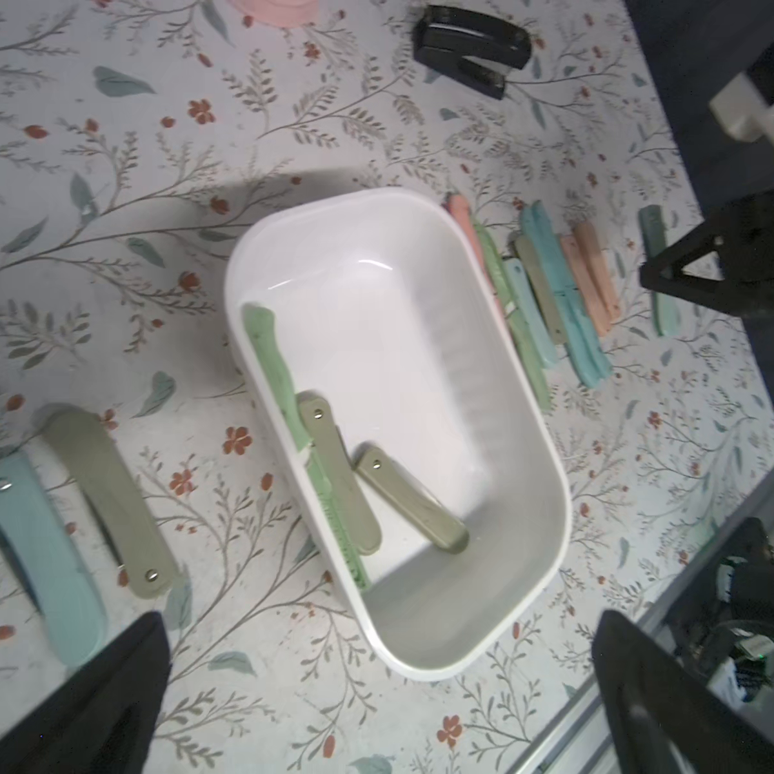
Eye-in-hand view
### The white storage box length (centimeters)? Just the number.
24.6

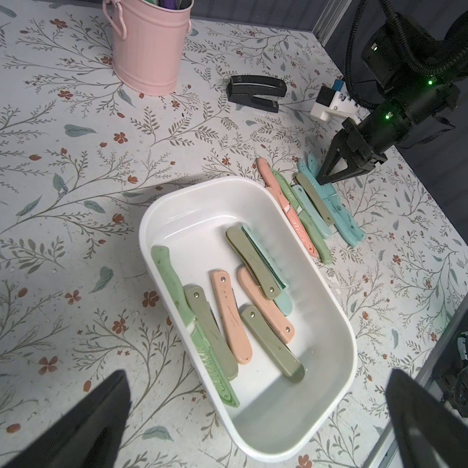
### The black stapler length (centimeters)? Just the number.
9.9

